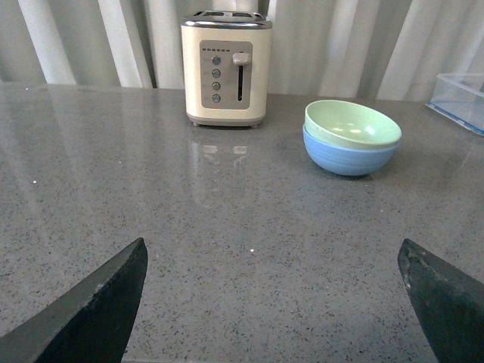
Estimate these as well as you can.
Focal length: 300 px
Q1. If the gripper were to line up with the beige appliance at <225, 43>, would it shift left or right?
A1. left

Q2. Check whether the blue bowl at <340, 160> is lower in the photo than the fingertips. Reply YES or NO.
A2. NO

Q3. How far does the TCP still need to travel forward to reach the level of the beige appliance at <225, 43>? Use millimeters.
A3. roughly 447 mm

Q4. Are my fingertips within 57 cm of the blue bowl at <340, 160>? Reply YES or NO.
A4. YES

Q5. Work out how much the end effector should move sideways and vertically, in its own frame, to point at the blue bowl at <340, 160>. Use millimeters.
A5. right: 122 mm; down: 101 mm

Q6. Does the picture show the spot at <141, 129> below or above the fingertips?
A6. above

